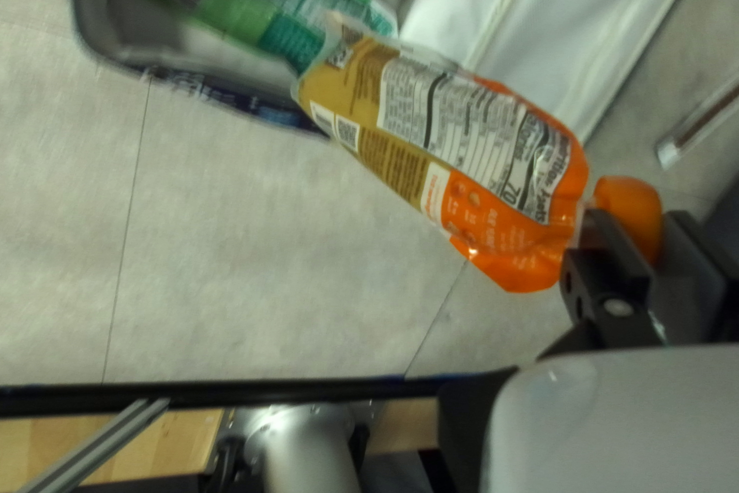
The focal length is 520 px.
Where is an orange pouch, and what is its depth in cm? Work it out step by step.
Position in the image: (458, 159)
Endpoints: (400, 197), (498, 83)
Size in pixels = √((498 - 400)² + (197 - 83)²) = 150 px
Real size ≈ 5.4 cm
Distance = focal length × real size / size in pixels = 520 × 5.4 / 150 = 18.7 cm
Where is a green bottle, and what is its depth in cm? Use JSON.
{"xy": [262, 7], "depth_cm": 29.6}
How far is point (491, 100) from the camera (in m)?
0.17
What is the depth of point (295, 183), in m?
0.41
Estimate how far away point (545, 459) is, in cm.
6.8
